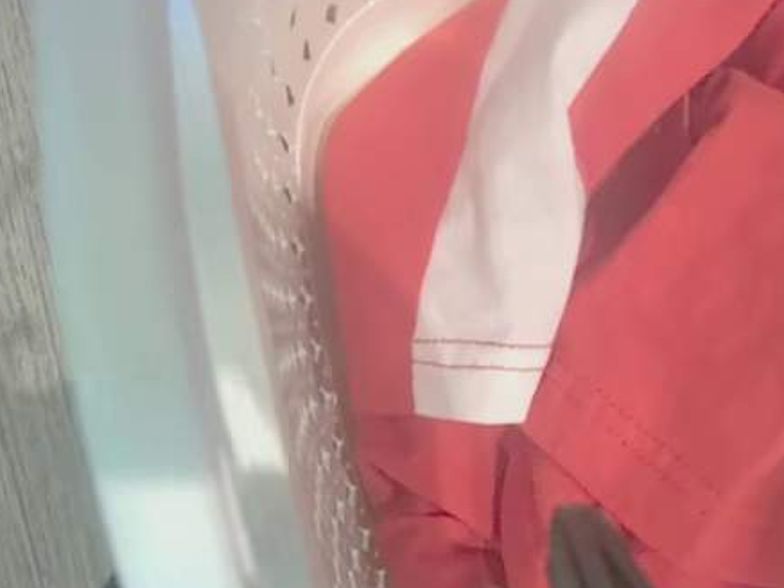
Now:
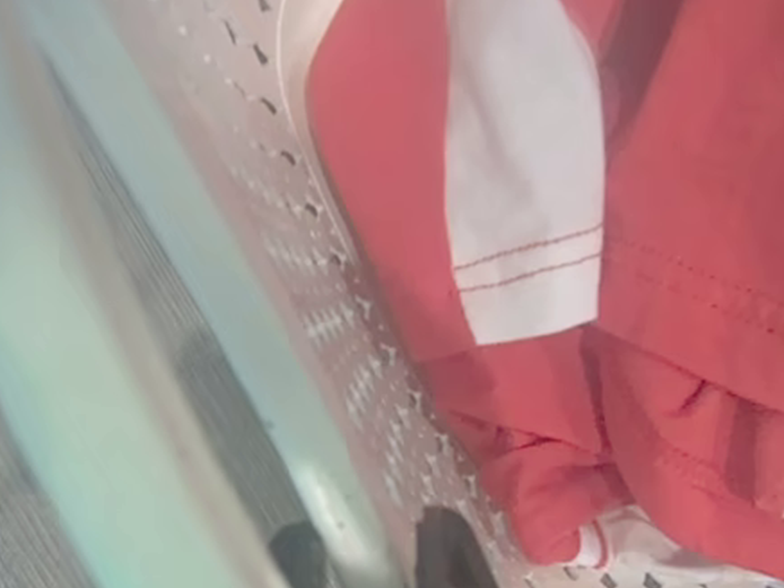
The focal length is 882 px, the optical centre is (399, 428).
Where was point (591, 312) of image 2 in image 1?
moved
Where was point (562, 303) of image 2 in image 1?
moved
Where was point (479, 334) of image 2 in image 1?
moved
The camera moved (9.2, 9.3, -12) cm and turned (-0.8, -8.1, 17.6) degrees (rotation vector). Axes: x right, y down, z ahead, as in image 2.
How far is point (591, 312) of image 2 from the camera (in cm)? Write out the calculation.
Match in image 1: it moved, so can't triangulate
Depth by eye ≈ 16.6 cm
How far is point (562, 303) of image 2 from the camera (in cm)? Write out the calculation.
Match in image 1: it moved, so can't triangulate
Depth by eye ≈ 16.6 cm
